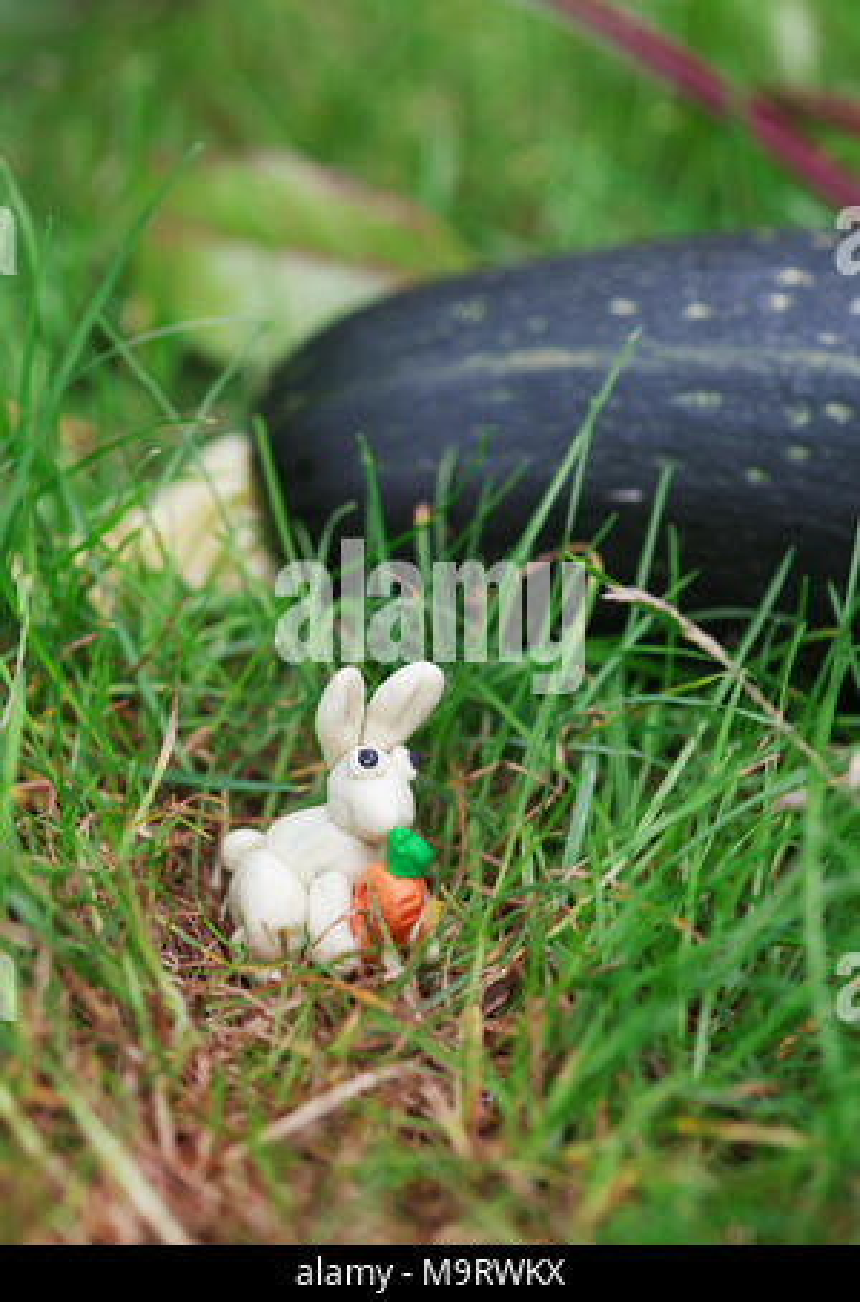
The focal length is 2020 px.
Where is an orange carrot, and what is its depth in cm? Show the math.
Position in the image: (391, 890)
Edge pixels: (368, 947), (414, 833)
Size in pixels = sqrt((414 - 368)**2 + (947 - 833)**2) = 123 px
Physical size ~ 1.8 cm
Distance from the camera = focal length * physical size / size in pixels = 2020 * 1.8 / 123 = 29.6 cm
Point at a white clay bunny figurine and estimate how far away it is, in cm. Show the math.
Position in the image: (333, 830)
Edge pixels: (259, 959), (417, 663)
Size in pixels = sqrt((417 - 259)**2 + (959 - 663)**2) = 336 px
Physical size ~ 5.0 cm
Distance from the camera = focal length * physical size / size in pixels = 2020 * 5.0 / 336 = 30.1 cm
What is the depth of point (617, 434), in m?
0.367
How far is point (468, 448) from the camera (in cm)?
37.8
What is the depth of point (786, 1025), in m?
0.289
